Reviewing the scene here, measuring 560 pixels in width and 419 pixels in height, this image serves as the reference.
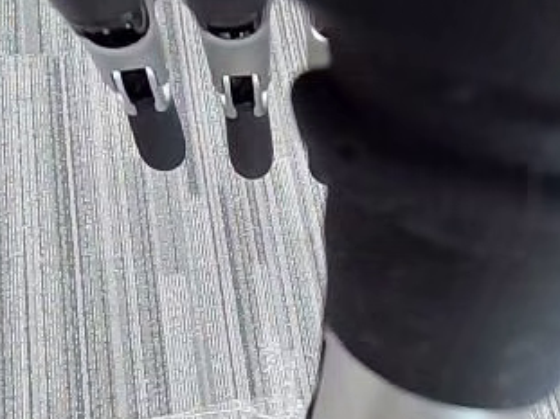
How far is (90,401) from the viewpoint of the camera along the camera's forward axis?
0.55m

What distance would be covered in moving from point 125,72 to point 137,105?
0.02 metres

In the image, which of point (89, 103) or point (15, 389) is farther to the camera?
point (89, 103)

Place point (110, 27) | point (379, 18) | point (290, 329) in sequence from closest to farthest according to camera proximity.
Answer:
point (379, 18) → point (110, 27) → point (290, 329)

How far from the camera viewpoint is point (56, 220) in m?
0.62

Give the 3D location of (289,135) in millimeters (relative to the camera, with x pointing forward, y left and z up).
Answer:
(736, -14, 96)

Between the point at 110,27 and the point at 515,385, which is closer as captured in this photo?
the point at 515,385

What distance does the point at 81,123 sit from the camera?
26.47 inches

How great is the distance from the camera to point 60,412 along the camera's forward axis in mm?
541

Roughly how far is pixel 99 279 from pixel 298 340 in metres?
0.23

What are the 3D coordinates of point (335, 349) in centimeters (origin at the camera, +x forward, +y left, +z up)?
(6.9, -0.7, -1.8)

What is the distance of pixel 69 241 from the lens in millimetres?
612

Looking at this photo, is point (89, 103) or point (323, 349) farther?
point (89, 103)

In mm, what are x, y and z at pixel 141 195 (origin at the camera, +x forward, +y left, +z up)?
(653, 160, 15)

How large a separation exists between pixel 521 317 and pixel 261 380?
569 millimetres

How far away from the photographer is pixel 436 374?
6.1 cm

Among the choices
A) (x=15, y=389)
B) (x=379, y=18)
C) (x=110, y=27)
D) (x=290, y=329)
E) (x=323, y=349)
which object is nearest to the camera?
(x=379, y=18)

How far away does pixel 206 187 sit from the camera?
67.5cm

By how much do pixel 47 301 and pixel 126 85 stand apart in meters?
0.49

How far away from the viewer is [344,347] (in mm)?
68

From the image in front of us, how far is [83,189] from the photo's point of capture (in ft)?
2.10

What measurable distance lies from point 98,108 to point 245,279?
0.27 m

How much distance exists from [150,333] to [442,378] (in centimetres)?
56.3
